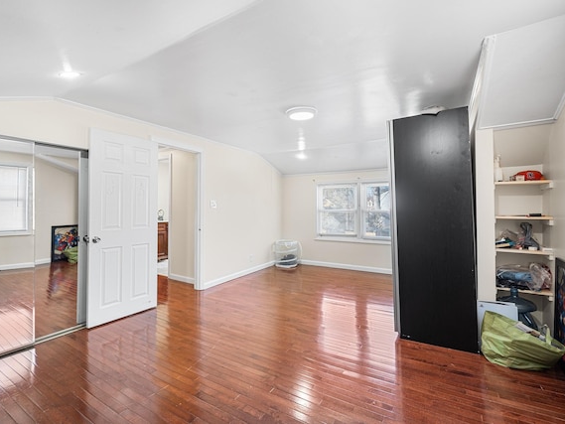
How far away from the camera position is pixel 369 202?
19.3 ft

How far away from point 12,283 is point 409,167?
412 cm

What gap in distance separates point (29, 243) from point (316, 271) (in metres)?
4.55

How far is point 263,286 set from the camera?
467 centimetres

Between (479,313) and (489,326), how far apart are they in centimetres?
16

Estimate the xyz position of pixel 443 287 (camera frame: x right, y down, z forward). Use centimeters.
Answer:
(149, 70, 267)

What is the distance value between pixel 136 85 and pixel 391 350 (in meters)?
3.29

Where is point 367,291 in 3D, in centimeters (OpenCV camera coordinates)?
(132, 123, 442)

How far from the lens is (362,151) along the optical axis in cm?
502

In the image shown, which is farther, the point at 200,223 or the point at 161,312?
the point at 200,223

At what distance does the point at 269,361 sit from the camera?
2361mm

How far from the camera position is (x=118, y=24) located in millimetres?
1390

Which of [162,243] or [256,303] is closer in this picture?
[256,303]

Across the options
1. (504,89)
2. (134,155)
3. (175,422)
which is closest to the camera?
(175,422)

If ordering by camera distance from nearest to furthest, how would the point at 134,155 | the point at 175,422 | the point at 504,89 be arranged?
the point at 175,422, the point at 504,89, the point at 134,155

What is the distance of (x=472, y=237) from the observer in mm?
2567

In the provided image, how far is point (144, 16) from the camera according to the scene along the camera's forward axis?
53.5 inches

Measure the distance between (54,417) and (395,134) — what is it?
3.47m

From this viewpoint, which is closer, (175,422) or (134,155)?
(175,422)

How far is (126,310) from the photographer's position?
3.25m

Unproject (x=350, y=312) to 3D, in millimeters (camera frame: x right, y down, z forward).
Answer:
(835, 1252, 3548)

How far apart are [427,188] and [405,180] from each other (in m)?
0.21

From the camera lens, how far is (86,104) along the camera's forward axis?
284 centimetres
